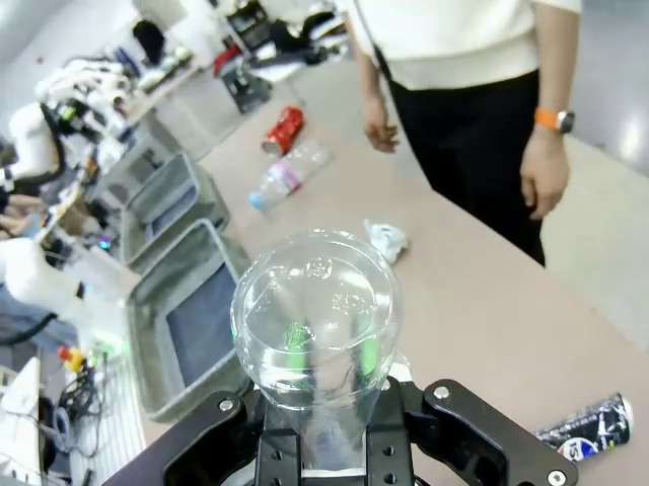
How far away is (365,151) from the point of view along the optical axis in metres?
0.646

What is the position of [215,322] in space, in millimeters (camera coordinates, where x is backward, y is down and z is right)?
(-567, 114, -170)

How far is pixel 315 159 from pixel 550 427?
568 millimetres

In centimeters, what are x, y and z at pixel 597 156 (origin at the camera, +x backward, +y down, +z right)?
(-126.9, -41.4, 120.4)

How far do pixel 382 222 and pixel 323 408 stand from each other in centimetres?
45.8

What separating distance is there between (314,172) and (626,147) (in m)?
1.503

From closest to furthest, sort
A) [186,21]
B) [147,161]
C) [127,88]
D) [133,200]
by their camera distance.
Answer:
[133,200] → [127,88] → [147,161] → [186,21]

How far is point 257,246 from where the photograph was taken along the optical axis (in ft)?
2.073

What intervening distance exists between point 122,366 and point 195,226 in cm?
53.6

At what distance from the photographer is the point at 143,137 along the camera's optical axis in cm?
209.1

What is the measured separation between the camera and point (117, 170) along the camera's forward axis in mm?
1987

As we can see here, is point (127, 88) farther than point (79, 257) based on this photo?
No

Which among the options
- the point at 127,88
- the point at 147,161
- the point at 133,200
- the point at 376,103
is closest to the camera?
the point at 376,103

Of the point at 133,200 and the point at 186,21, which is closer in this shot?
the point at 133,200

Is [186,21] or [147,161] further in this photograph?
[186,21]

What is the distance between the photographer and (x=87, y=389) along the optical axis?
849 mm

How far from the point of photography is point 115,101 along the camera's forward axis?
1949mm

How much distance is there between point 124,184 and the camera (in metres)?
2.115

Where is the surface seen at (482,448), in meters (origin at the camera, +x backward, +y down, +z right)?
(-0.080, 0.051, 0.041)

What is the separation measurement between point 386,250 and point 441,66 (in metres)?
0.298

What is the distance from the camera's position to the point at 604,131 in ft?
4.294

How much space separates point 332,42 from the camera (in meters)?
1.471

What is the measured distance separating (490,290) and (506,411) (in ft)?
0.461
